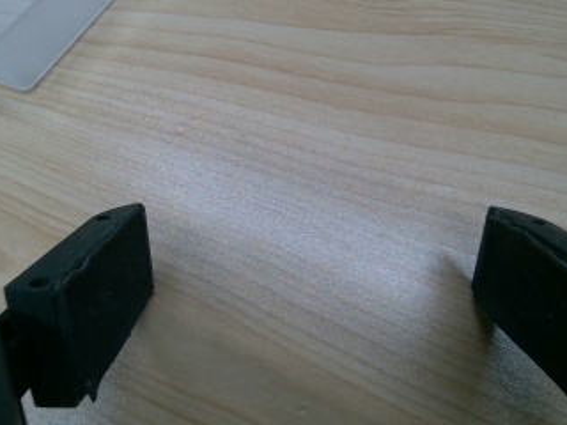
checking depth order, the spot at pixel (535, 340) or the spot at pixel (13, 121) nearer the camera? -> the spot at pixel (535, 340)
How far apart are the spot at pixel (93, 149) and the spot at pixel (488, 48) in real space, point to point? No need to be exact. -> 6 inches
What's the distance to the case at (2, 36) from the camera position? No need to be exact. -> 5 inches
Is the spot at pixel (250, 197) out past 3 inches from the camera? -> yes
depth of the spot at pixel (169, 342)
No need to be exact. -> 4 inches
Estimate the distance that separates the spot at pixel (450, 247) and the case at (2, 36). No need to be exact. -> 6 inches
